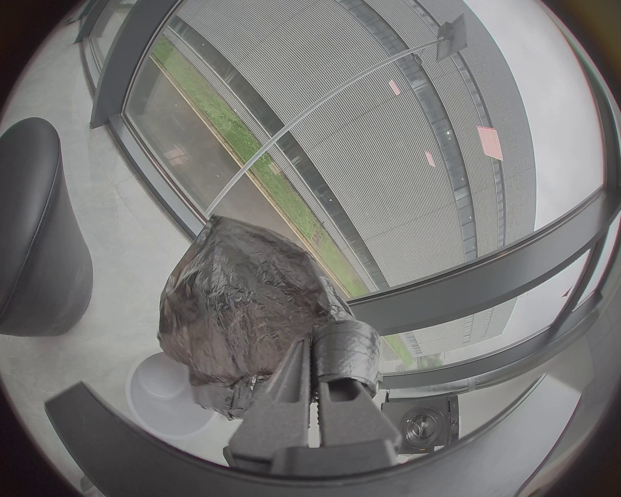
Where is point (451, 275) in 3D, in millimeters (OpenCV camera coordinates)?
(555, 101, 535)

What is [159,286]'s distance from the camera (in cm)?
45.5

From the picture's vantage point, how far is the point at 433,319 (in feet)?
1.569

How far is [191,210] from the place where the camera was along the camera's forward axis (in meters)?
0.603

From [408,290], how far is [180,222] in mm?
962

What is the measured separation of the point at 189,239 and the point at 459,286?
1.077m

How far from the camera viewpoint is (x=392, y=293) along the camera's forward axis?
650mm

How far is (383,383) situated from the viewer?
4.700 feet

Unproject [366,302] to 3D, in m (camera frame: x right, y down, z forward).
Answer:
(0.247, 0.232, 0.697)

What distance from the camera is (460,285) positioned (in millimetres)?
483

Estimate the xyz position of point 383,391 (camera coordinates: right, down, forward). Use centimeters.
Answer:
(83.6, 161.8, 145.9)

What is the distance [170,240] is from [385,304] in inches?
35.26

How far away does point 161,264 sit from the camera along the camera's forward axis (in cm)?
48.4

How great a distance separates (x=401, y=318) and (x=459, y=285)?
0.828 ft

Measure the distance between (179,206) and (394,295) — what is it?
954 mm

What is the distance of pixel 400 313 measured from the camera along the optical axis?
1.867ft

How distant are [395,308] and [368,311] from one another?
0.116 metres

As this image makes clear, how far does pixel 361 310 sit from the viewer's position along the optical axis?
0.685 m
